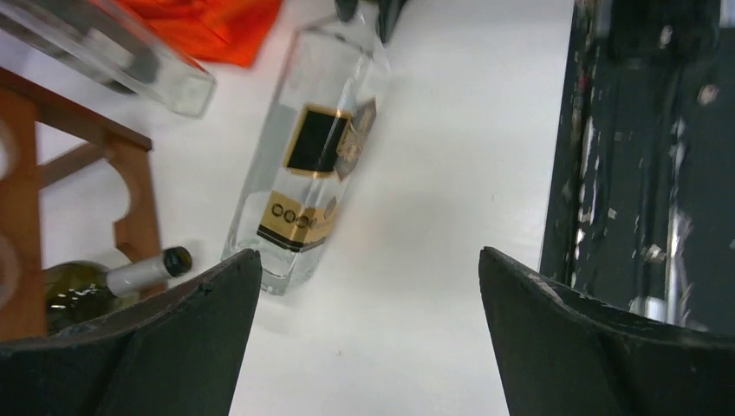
Input: To set a cup down right next to the wine bottle at (x=90, y=290), which side of the image should it go on, right or left?
Output: Left
Input: If this photo were cut into a left photo and a right photo, which one, right or left, would the wine rack at (x=31, y=104) mostly be missing from?
Output: Right
Input: Nudging the wine bottle at (x=90, y=290) so it sits further from the image's vertical centre line means moving it which way, left or right?
Output: Left
